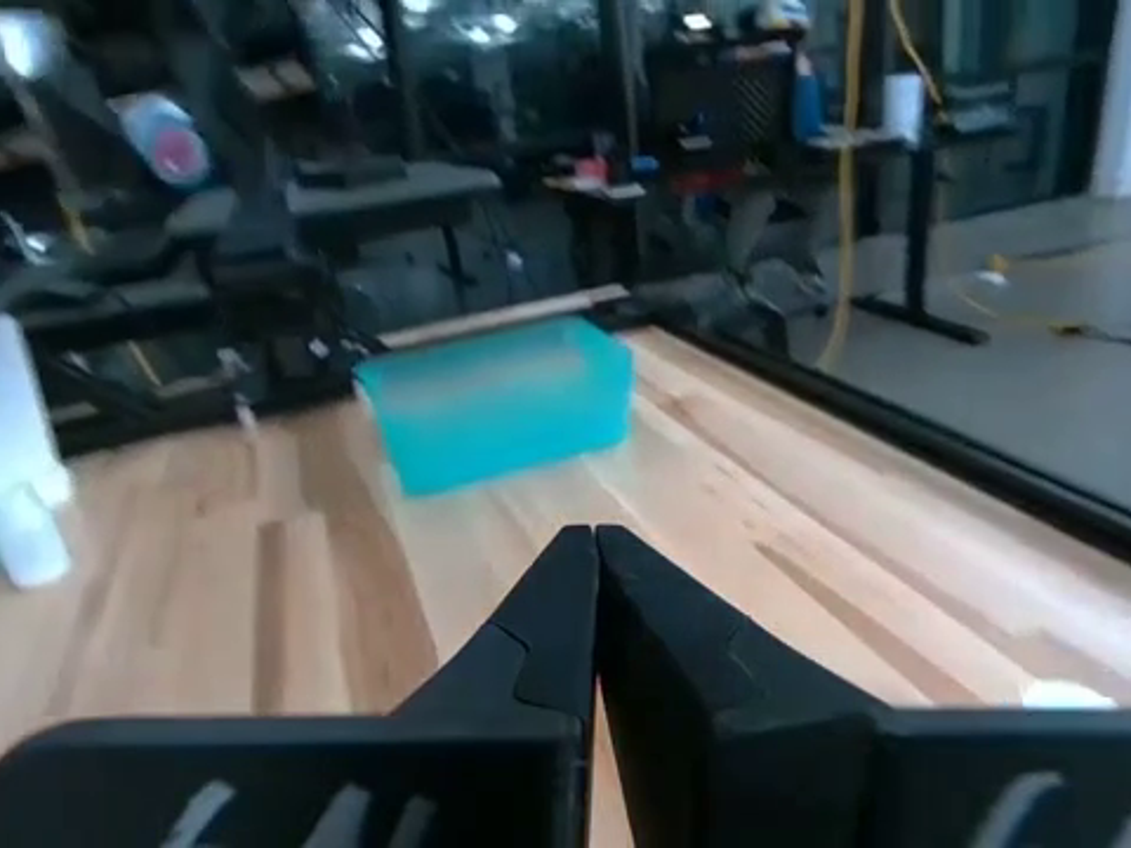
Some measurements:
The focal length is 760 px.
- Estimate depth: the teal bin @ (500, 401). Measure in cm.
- 50.2 centimeters
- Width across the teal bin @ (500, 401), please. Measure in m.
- 0.174 meters
